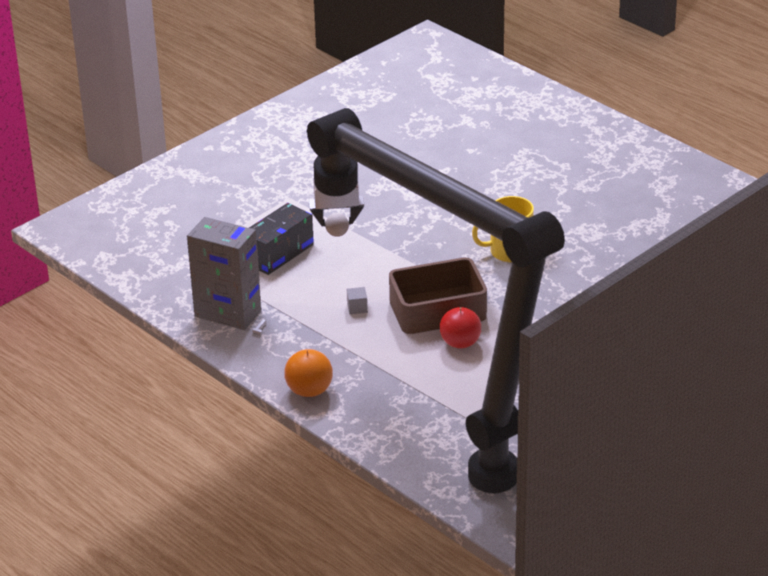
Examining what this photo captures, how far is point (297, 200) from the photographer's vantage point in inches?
157.87

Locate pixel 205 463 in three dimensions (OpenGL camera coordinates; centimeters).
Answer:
(-40.6, -39.9, -478.7)

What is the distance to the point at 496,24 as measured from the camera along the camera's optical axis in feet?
18.490

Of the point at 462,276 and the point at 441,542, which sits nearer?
the point at 462,276

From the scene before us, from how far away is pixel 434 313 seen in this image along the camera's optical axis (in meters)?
3.653

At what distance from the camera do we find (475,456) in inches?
132.05

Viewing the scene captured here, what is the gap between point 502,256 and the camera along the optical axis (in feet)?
12.571

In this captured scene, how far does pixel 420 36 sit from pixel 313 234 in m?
0.793

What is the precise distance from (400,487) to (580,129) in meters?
1.113

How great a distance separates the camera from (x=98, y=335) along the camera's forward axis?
5178 mm

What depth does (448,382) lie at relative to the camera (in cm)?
355.9

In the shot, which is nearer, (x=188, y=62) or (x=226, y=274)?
(x=226, y=274)

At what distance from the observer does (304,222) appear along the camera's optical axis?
12.593 ft

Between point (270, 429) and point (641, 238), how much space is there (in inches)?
51.43

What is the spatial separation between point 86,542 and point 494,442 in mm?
1583

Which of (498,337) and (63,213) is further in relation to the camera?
(63,213)

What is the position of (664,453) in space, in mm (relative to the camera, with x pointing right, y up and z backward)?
(441, -260, -3316)
